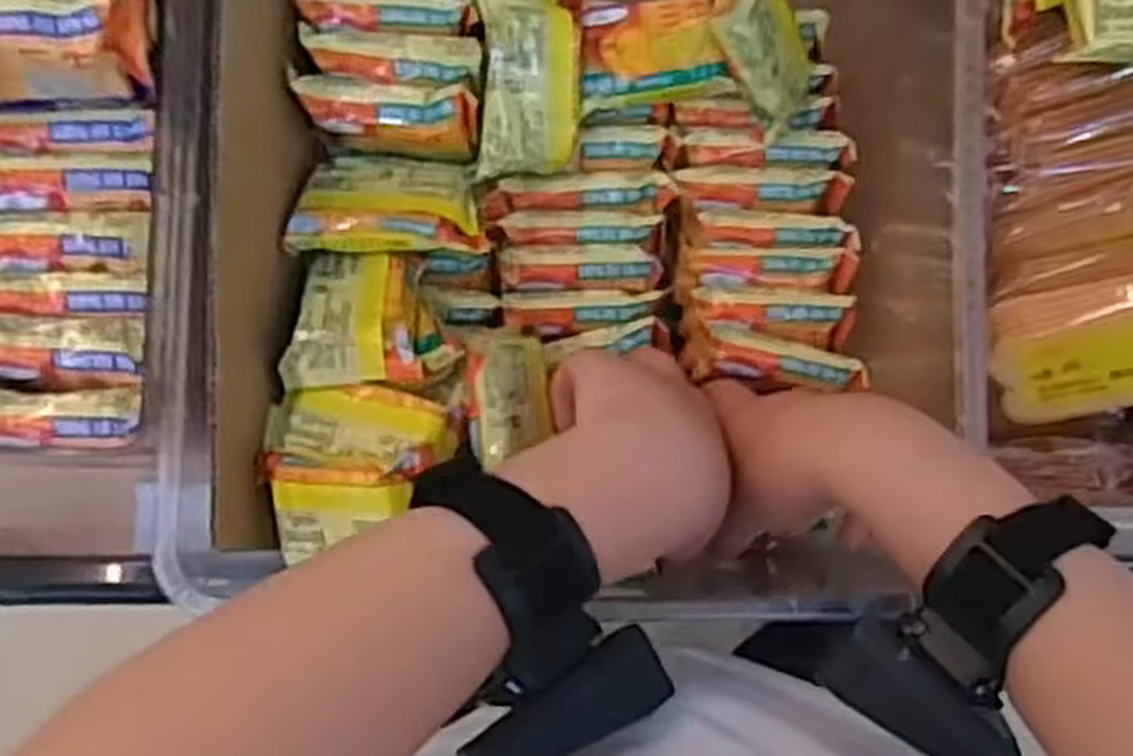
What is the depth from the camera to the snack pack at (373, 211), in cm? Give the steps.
Opposite edges: (284, 234), (487, 237)
Real span parallel to the image plane ≈ 8.8 cm
Span in pixels = sqrt((487 - 284)^2 + (237 - 234)^2) = 203 px
Focal length ≈ 1110 px
Distance from the camera = focal length * real span / span in pixels = 1110 * 8.8 / 203 = 48.1 cm
